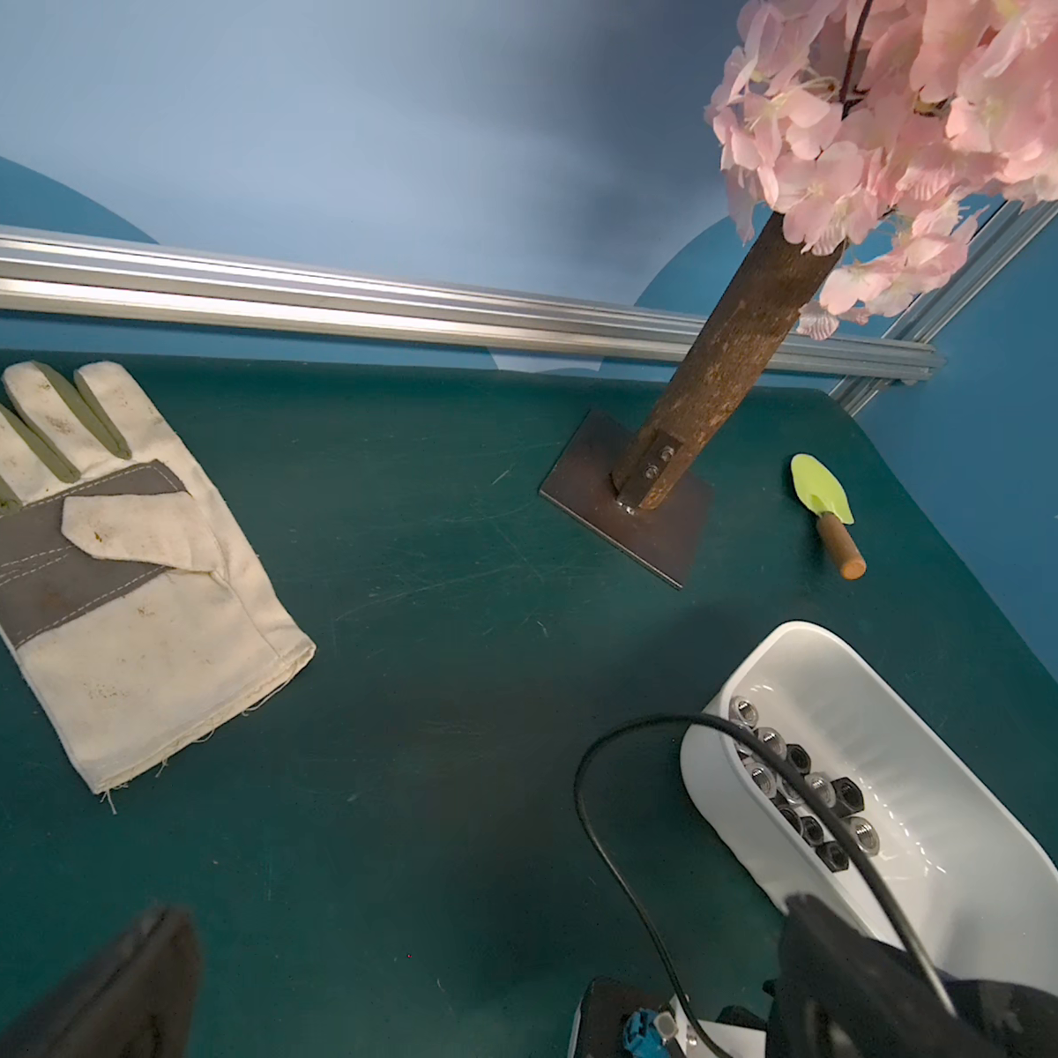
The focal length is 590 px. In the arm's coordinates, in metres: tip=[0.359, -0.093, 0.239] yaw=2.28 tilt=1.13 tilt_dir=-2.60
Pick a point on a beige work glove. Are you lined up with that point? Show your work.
Beige work glove: pixel (89, 569)
Where the gripper would land if lowered vertically: (322, 986)
Gap right in the picture ~ -0.154 m
Gap up in the picture ~ 0.175 m
Picture right, in the arm's axes = (cos(yaw), sin(yaw)) = (cos(2.28), sin(2.28)) = (-0.651, 0.759)
Picture up, in the arm's axes = (-sin(yaw), cos(yaw)) = (-0.759, -0.651)
Move = gap right * picture right + gap up * picture up = -0.154 * (-0.651, 0.759) + 0.175 * (-0.759, -0.651) = (-0.033, -0.231) m
Target = tip + move = (0.359, -0.093) + (-0.033, -0.231) = (0.326, -0.324) m
Distance to move = sqrt((-0.033)**2 + (-0.231)**2) = 0.233 m
Lined up (within 0.02 m)? 0.233 >= 0.02, so no
